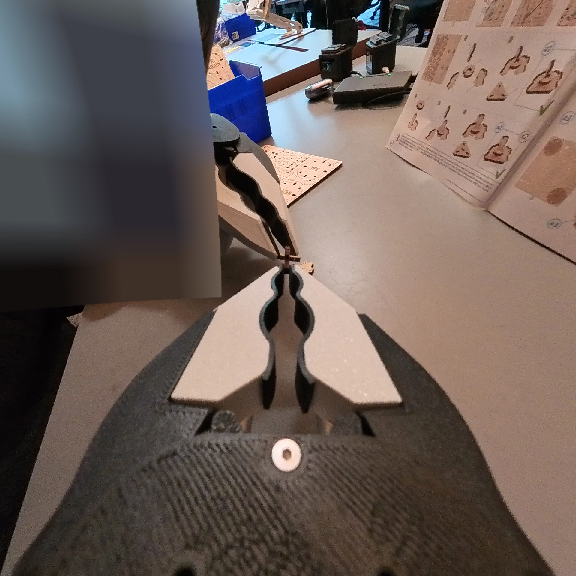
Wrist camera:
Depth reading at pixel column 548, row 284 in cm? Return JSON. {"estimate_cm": 17.5}
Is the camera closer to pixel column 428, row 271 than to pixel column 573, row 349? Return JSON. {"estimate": false}
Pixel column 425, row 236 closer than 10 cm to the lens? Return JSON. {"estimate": false}
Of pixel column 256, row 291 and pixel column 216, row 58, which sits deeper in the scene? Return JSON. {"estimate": "pixel column 216, row 58"}
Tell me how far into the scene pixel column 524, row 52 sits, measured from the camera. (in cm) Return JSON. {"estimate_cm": 19.0}
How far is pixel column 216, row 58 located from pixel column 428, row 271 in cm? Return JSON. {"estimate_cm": 62.5}
